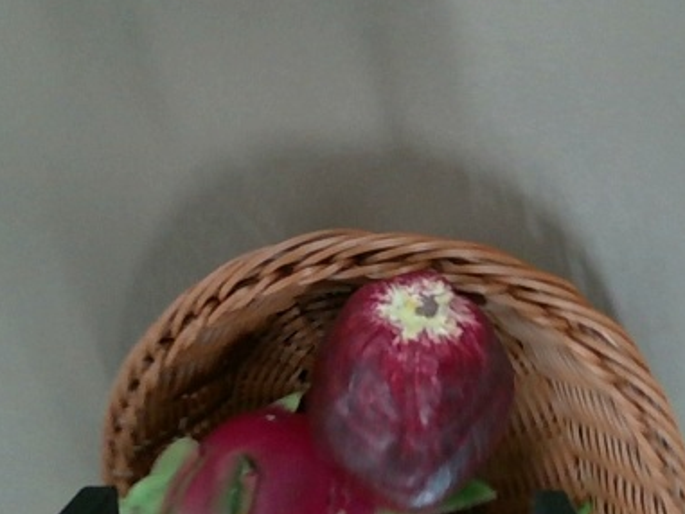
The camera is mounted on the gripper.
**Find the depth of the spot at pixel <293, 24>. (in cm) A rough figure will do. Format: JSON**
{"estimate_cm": 29}

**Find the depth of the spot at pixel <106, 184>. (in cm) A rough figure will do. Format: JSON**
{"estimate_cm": 32}

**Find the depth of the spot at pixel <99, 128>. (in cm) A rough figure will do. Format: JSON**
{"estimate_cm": 31}

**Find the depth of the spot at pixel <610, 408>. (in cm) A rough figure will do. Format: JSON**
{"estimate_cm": 27}

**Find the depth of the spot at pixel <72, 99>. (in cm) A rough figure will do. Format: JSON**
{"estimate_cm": 30}

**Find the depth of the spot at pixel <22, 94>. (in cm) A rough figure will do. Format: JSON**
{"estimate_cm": 31}

